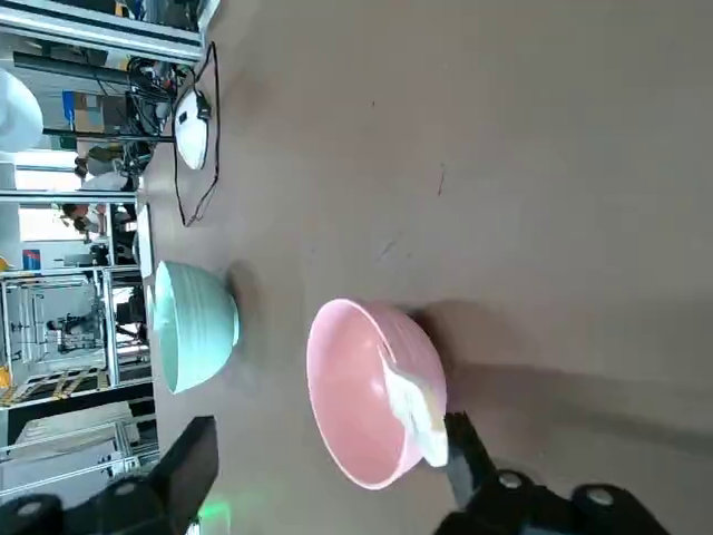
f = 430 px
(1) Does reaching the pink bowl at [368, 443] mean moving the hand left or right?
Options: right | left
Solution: right
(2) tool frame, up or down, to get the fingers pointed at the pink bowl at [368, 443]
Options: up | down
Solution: down
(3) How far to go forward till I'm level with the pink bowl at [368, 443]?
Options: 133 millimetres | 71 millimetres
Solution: 133 millimetres
